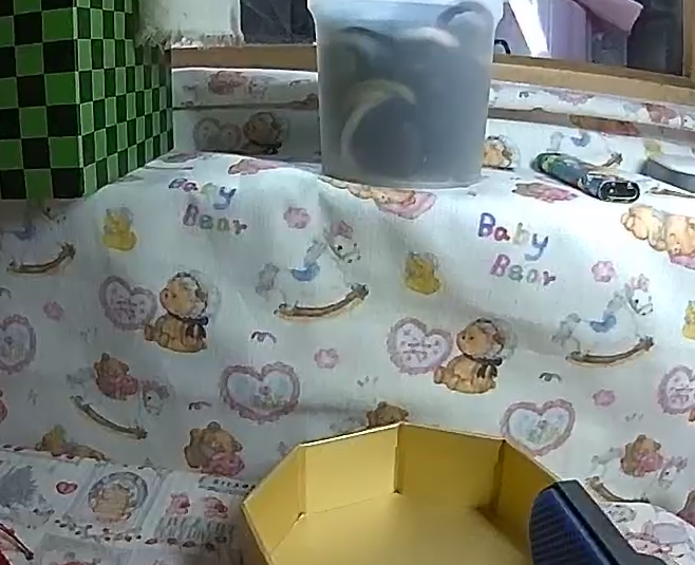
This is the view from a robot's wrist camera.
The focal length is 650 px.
Camera distance of the spot at x=138, y=515? A rough figure will do. Don't use digits. ten inches
Camera distance of the spot at x=148, y=179? A rough figure will do. Don't use digits. eleven inches
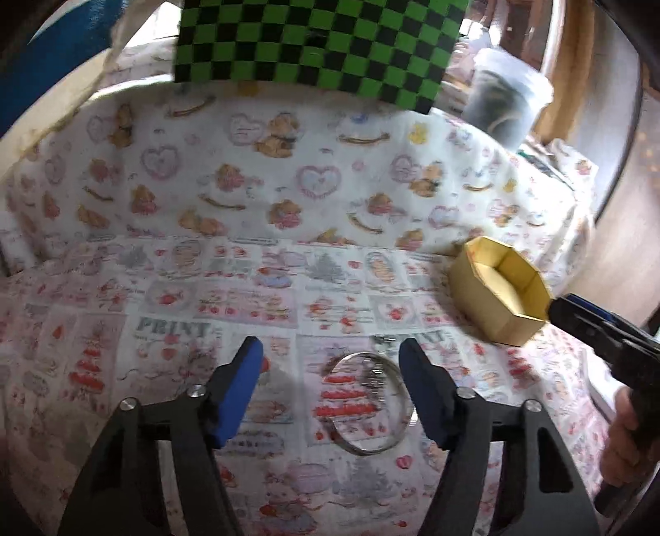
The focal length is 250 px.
Camera distance of the spot at x=261, y=219? A rough figure will do. Don't use digits. eight inches
Camera distance of the spot at x=350, y=371? A rough figure will do. Don't use digits. six inches
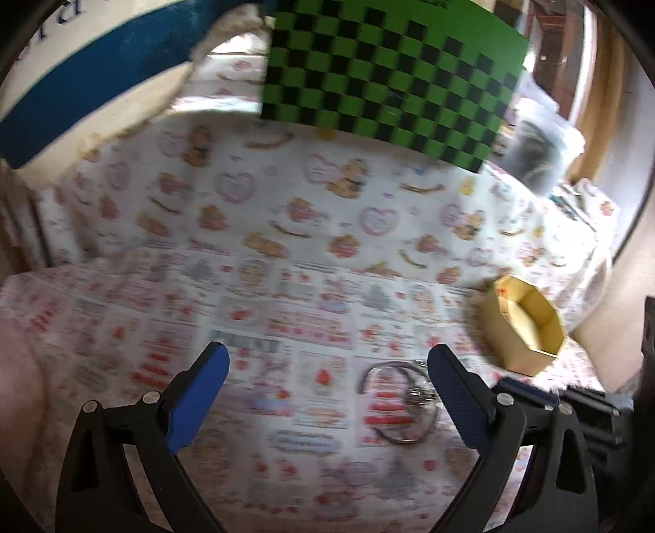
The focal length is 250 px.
Camera distance of the spot at x=192, y=423? A rough figure will do. Don't use digits. three inches
Camera distance of the spot at x=321, y=139? A rough figure will do. Don't use digits. seven inches
